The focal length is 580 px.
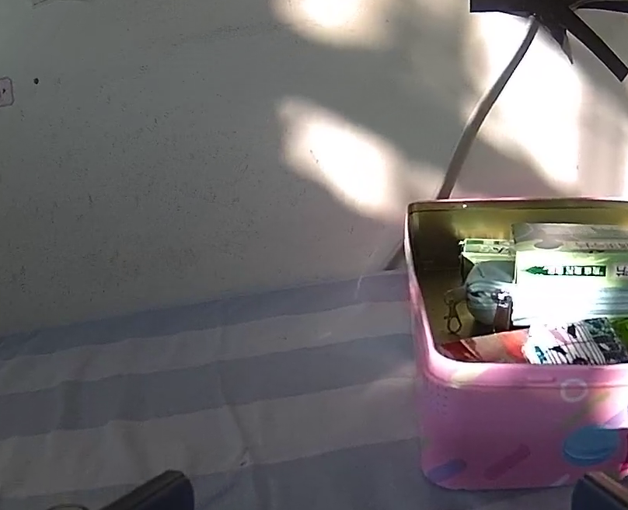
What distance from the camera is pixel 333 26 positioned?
1.538ft

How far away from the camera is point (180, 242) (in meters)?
0.505

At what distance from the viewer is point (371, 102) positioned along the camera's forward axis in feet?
1.637

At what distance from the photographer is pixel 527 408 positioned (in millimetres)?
238

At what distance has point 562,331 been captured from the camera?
296 mm

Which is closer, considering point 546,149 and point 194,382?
point 194,382

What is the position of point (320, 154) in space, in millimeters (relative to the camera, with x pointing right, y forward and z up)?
(5, 505, 88)

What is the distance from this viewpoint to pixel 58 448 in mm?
319

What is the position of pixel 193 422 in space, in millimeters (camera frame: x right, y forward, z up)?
(-75, 336, -99)

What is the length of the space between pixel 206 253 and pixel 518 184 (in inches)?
12.16

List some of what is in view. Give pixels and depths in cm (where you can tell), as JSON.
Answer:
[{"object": "taped cable", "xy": [549, 3]}, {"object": "blue-and-white striped bedsheet", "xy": [82, 401], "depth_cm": 36.7}, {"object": "green-and-white box", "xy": [596, 258], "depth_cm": 36.3}]

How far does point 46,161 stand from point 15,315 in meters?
0.145

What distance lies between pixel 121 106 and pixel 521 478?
40.3cm

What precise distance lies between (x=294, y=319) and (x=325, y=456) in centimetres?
17.4

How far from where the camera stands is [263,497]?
271mm

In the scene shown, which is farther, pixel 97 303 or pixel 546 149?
pixel 546 149

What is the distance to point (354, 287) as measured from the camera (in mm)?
513

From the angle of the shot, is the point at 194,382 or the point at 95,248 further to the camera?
the point at 95,248
